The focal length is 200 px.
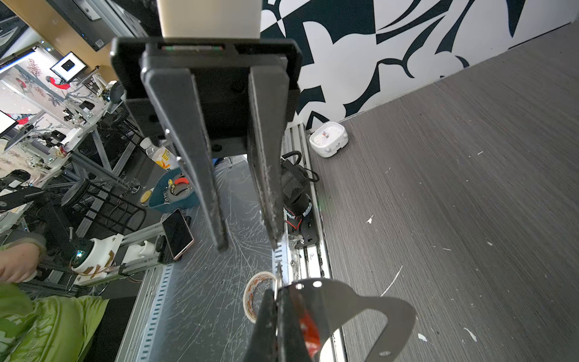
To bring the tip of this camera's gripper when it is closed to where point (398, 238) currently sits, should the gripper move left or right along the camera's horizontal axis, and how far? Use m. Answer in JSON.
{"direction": "right", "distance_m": 0.235}

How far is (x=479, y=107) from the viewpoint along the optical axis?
45.3 cm

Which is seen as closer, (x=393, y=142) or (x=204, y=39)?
(x=204, y=39)

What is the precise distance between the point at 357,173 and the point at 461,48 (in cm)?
44.6

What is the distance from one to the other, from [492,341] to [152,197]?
90.5 cm

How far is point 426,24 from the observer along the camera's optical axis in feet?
1.687

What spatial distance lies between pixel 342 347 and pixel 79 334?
87.4cm

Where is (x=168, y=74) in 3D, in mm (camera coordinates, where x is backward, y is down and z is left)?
(-92, -46, 49)

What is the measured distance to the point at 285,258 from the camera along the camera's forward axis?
0.461 meters

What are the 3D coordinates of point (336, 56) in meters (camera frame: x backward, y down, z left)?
(-0.559, -0.326, -0.166)

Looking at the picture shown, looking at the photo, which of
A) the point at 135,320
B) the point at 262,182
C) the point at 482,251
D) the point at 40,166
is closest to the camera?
the point at 262,182

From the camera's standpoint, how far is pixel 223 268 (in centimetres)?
52.2

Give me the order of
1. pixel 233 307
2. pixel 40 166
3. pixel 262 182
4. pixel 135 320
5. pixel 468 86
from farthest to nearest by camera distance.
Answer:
pixel 40 166 → pixel 135 320 → pixel 468 86 → pixel 233 307 → pixel 262 182

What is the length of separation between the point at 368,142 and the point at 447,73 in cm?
33.9

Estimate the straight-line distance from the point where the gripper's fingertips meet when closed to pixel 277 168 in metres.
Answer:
0.057

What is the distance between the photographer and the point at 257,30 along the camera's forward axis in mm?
117

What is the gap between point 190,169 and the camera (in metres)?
0.088

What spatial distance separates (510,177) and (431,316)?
10.71 inches

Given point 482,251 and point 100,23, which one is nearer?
point 482,251

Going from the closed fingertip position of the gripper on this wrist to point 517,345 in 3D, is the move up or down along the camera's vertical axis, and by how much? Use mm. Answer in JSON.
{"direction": "down", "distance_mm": 144}

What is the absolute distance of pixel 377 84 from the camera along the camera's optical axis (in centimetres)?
61.9

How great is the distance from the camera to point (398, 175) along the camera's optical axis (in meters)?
0.451

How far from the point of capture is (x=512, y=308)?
0.917 feet

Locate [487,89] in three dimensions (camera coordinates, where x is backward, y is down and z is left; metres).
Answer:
(-0.468, -0.203, -0.488)

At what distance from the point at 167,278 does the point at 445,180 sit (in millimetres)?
727

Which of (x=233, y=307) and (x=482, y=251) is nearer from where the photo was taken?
(x=482, y=251)

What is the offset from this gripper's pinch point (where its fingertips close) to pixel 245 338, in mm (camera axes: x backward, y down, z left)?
(-314, 242, 59)
